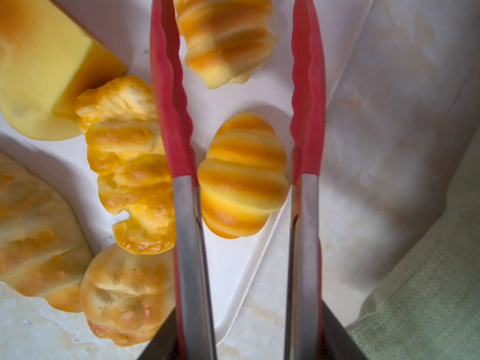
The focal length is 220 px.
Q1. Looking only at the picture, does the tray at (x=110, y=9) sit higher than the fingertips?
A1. Yes.

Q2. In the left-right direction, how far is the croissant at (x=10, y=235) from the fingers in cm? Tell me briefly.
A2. Roughly 16.6cm left for the croissant at (x=10, y=235).

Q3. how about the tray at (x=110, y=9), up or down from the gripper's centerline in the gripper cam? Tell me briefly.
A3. In the picture, up.

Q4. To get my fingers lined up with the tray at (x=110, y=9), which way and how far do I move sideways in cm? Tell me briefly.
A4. About 10.8cm left, I think.

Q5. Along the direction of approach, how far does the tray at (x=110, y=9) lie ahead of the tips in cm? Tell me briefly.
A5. 14.7cm forward.

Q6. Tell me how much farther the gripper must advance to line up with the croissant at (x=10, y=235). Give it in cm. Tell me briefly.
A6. The croissant at (x=10, y=235): 6.0cm.

